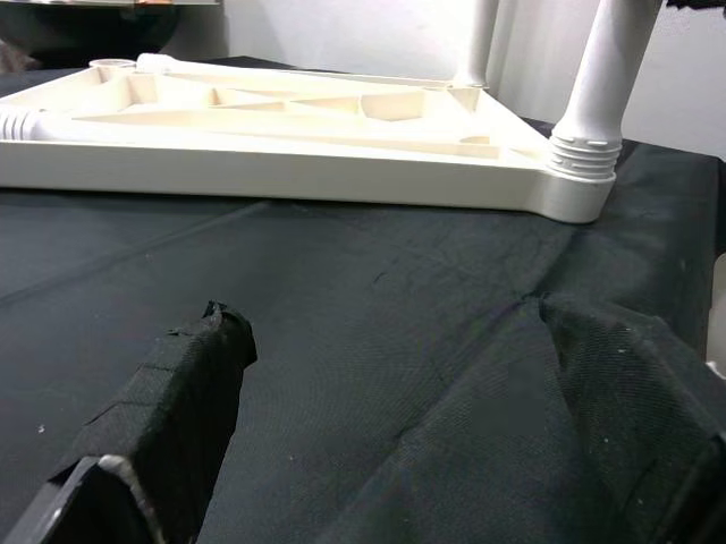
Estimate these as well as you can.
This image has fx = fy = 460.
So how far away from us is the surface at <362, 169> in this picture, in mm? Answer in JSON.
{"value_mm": 338}
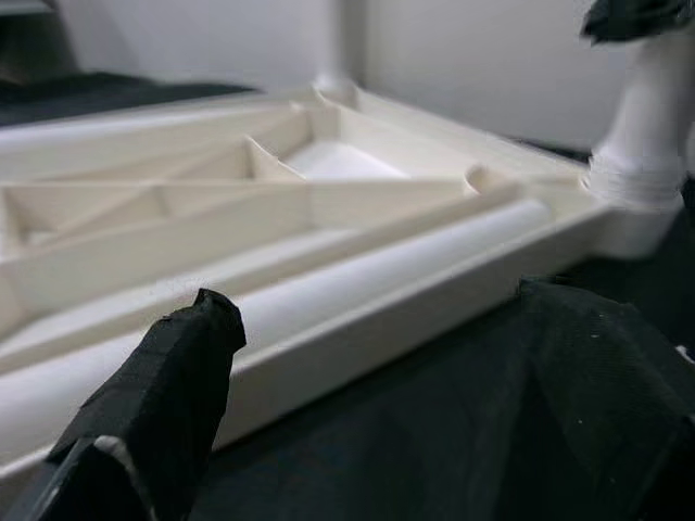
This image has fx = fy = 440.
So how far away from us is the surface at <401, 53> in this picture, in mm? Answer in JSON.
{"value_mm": 496}
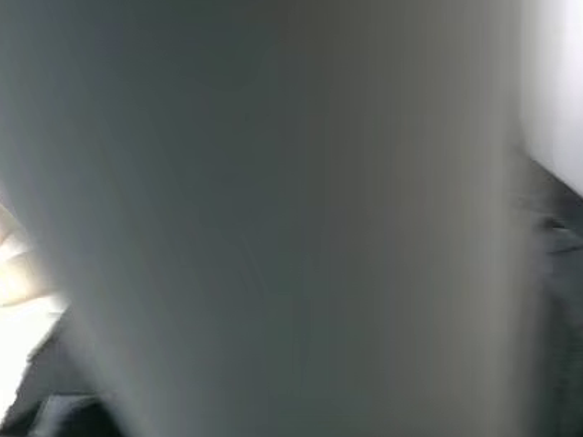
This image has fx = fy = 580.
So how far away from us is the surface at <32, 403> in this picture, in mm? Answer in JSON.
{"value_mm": 63}
